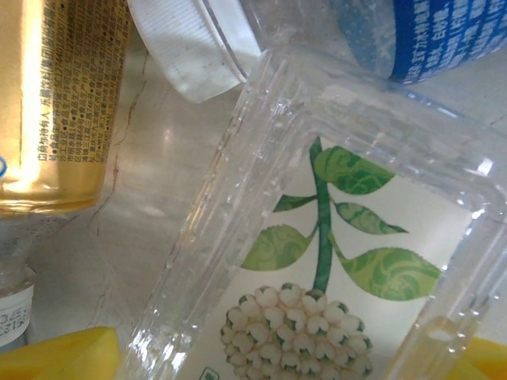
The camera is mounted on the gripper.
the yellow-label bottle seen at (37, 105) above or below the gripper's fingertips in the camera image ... Above.
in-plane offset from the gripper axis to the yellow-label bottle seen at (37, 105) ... 0.05 meters left, then 0.06 meters up.
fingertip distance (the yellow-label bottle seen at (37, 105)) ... 0.08 meters.
